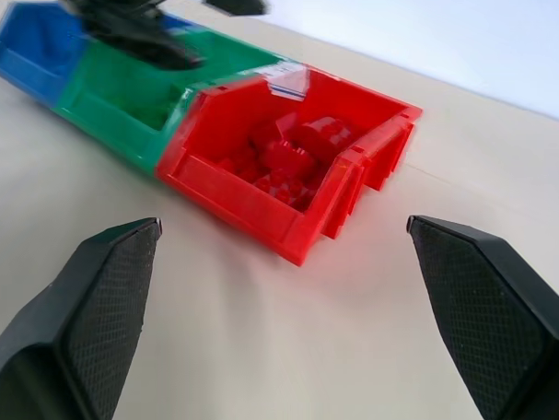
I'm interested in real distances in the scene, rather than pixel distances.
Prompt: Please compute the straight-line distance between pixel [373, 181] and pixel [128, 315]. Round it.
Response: 0.25 meters

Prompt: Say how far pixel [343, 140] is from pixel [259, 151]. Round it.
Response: 0.07 meters

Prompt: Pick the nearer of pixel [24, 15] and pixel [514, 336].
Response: Pixel [514, 336]

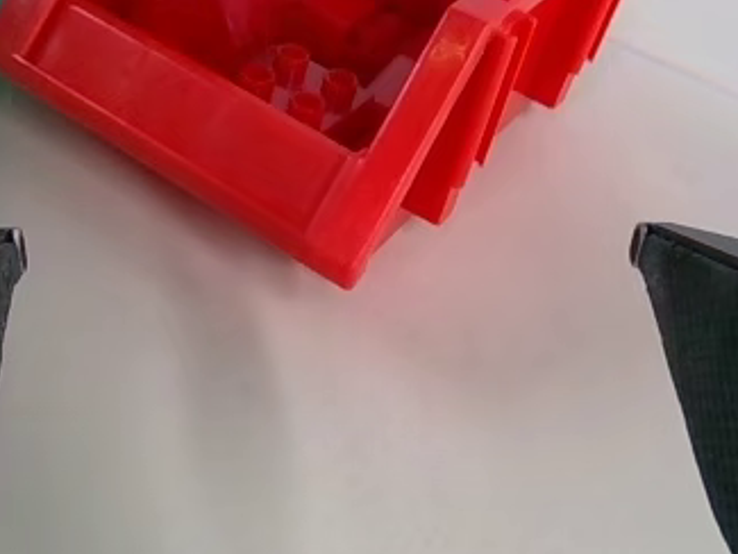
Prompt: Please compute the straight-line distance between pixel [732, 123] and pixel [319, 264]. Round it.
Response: 0.19 meters

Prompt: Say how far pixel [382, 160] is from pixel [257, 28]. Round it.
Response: 0.10 meters

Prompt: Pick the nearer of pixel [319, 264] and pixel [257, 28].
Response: Pixel [319, 264]

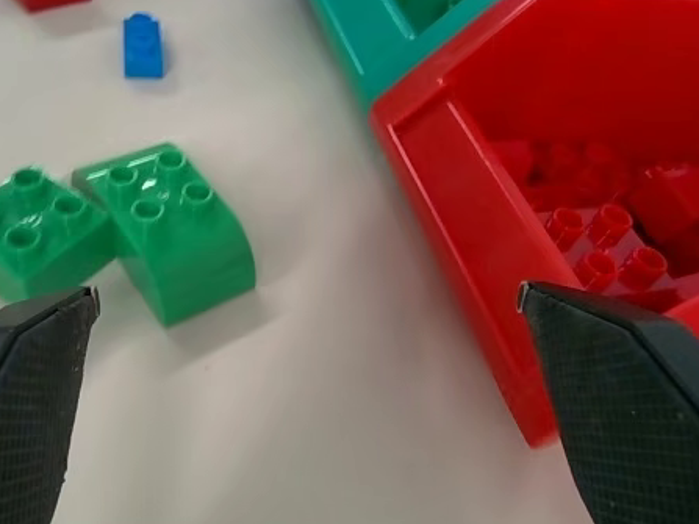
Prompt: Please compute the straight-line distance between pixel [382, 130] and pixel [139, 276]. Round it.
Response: 0.09 meters

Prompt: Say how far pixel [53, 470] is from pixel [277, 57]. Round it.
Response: 0.23 meters

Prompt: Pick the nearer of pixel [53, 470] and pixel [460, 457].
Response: Pixel [53, 470]

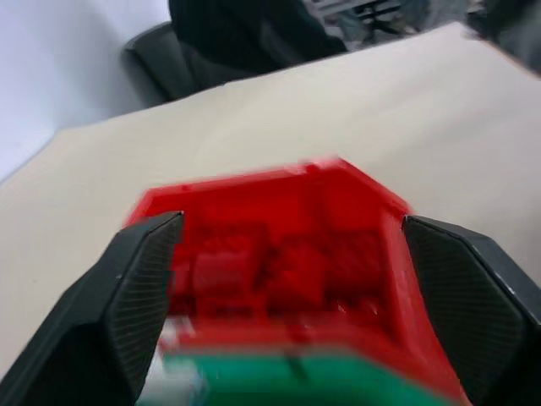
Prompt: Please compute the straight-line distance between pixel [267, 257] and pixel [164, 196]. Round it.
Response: 0.09 meters

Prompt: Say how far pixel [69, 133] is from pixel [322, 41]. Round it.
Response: 0.63 meters

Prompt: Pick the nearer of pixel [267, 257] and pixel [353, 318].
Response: Pixel [353, 318]

